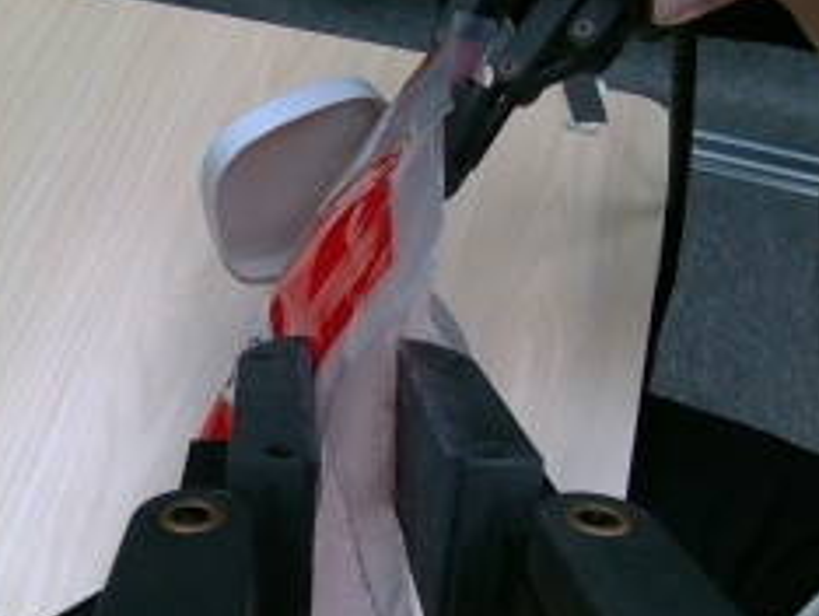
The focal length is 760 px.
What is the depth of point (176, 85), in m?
0.495
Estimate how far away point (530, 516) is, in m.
0.083
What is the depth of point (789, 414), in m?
1.032
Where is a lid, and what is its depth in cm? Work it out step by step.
Location: (278, 155)
Endpoints: (217, 251), (327, 80)
Apparent size = √((327 - 217)² + (251 - 80)²) = 203 px
Real size ≈ 7.0 cm
Depth = focal length · real size / apparent size = 760 · 7.0 / 203 = 26.2 cm
